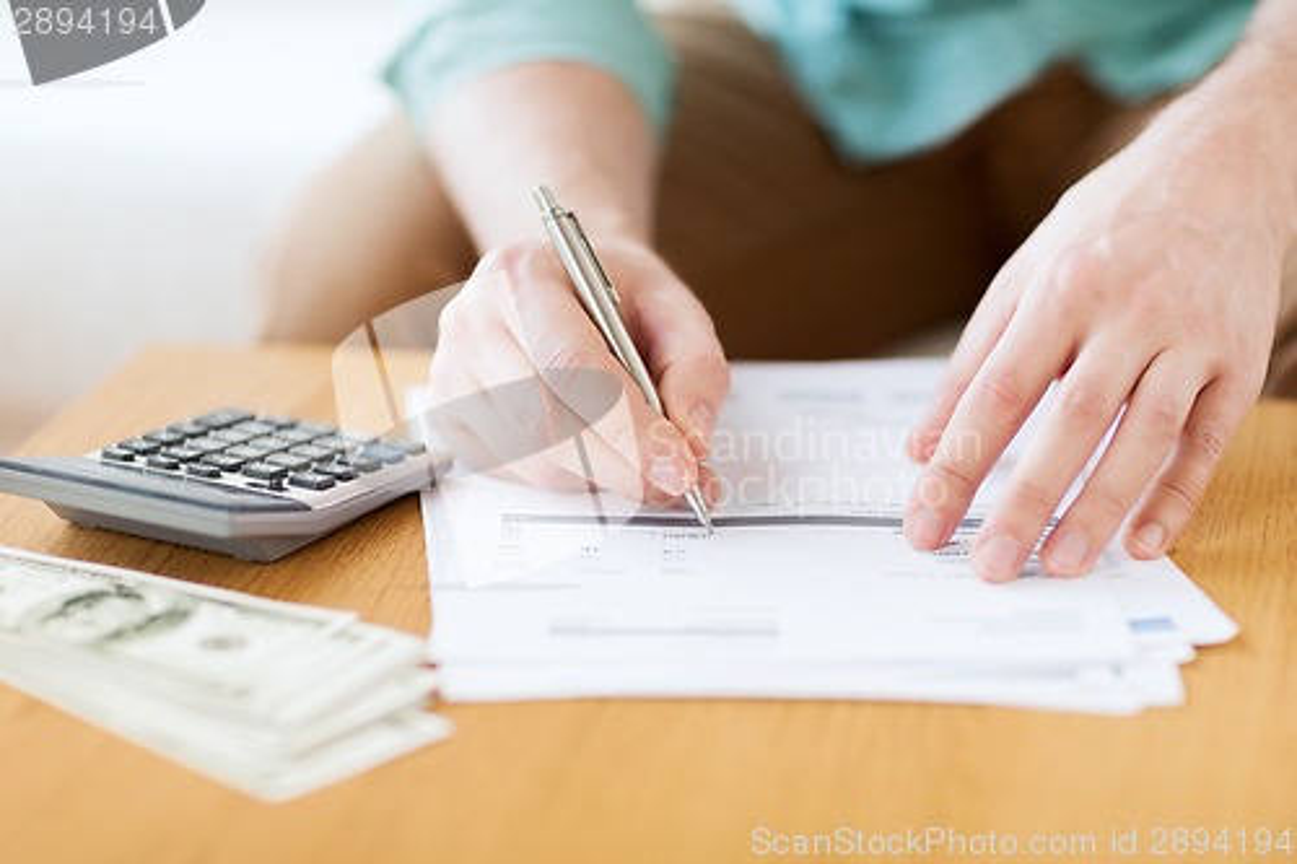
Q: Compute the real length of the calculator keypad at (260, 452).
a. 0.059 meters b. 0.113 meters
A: b.
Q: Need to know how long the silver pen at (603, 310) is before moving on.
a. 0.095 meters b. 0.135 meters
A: b.
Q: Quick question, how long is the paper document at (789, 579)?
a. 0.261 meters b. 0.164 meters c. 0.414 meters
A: a.
